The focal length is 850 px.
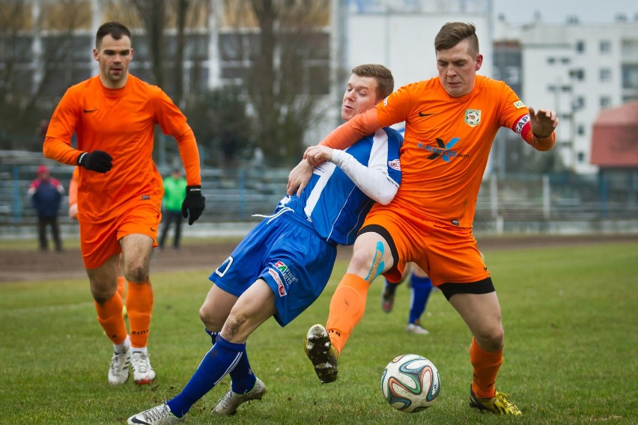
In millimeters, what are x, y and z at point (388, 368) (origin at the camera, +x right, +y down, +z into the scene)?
(407, 916, 4977)

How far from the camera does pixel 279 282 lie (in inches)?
191

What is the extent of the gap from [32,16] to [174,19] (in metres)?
6.64

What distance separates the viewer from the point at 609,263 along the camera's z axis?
20156 millimetres

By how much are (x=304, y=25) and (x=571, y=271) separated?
2405 cm

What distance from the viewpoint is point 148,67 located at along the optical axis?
3625cm

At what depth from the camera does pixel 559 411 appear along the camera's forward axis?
5.67 meters

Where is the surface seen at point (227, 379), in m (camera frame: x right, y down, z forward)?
(-0.77, 1.41, 7.14)

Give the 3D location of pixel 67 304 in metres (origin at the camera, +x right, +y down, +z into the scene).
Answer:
(-3.68, 1.35, 12.41)

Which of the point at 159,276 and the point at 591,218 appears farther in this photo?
the point at 591,218

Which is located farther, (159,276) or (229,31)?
(229,31)

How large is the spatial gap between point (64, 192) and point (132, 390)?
25.9 m

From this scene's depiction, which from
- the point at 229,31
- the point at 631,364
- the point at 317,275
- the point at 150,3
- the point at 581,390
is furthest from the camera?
the point at 229,31

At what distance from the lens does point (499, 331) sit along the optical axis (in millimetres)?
5273

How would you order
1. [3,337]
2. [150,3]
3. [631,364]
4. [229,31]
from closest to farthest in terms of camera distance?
1. [631,364]
2. [3,337]
3. [150,3]
4. [229,31]

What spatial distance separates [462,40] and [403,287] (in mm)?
10842

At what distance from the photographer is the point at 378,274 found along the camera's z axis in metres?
4.84

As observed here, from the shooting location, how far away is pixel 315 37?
39.9m

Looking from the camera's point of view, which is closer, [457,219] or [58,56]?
[457,219]

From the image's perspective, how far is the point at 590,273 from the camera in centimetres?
1770

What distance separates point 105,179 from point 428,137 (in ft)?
9.13

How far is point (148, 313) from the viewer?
6648 millimetres

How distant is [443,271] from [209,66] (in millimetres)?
47127
